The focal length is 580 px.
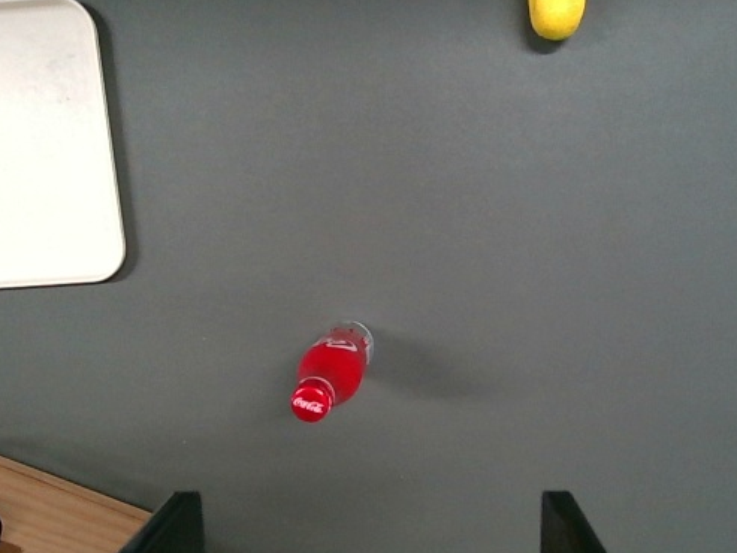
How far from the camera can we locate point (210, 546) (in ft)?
2.033

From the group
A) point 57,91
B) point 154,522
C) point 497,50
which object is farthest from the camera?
point 57,91

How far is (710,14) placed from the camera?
52.6 centimetres

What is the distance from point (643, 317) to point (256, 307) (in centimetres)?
38.9

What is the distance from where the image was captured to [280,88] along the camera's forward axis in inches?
22.40

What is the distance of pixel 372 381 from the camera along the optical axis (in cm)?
58.6

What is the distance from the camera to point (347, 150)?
1.864 ft

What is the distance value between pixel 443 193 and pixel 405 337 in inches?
5.79

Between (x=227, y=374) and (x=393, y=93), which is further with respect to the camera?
(x=227, y=374)

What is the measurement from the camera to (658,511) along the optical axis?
57.3 centimetres

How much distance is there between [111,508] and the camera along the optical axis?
61.0 cm

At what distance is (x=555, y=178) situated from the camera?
1.812 ft

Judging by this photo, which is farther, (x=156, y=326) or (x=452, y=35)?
(x=156, y=326)

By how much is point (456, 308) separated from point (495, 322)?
0.041 m

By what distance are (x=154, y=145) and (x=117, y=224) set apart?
0.290 ft

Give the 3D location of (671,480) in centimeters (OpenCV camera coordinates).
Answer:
(31.6, 21.2, 56.9)

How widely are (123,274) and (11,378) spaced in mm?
171

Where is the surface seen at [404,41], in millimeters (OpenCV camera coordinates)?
(35, -222, 553)

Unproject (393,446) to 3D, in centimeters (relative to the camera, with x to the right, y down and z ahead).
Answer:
(2.7, 17.7, 59.0)

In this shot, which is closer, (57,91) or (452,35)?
(452,35)

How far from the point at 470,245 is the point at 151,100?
34.2 centimetres

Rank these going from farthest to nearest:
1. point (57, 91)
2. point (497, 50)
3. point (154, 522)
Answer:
point (57, 91) → point (497, 50) → point (154, 522)

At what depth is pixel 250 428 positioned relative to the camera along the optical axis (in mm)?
603
